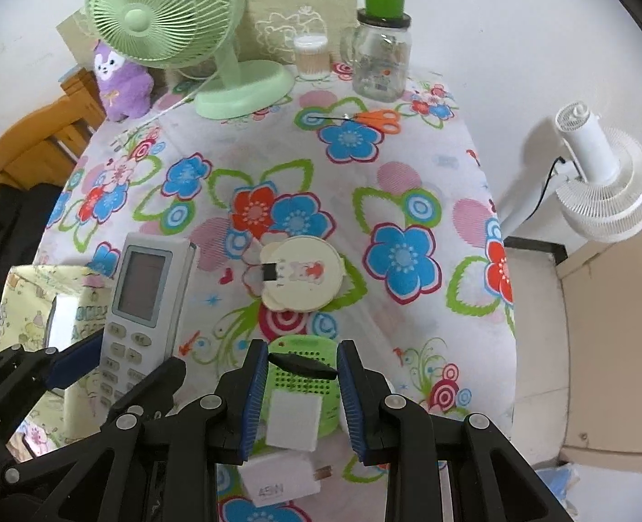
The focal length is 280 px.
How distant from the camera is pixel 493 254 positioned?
263 millimetres

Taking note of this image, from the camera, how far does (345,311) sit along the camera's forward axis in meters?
0.247

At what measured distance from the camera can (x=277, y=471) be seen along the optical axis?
171 mm

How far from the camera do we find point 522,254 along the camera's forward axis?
1032 mm

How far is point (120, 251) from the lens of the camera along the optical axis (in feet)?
0.941

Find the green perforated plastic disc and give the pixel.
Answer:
[304, 376]

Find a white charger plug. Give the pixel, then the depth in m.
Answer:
[279,481], 0.167 m

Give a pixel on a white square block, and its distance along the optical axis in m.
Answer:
(295, 420), 0.183 m

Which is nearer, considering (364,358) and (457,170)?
(364,358)

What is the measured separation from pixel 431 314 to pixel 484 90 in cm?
51.2

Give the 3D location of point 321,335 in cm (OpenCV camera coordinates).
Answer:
(0.1, 6.5, 24.0)

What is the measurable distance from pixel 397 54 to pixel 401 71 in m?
0.029

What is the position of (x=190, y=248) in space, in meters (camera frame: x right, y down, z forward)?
(-0.066, -0.007, 0.132)

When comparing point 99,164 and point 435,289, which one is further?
point 99,164

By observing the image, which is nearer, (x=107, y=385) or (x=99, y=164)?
(x=107, y=385)

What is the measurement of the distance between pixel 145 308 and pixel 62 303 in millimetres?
289

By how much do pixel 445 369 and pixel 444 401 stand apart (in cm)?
3.0

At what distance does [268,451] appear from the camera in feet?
0.644

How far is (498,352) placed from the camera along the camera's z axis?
8.77 inches

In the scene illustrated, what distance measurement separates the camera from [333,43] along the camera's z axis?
389 mm
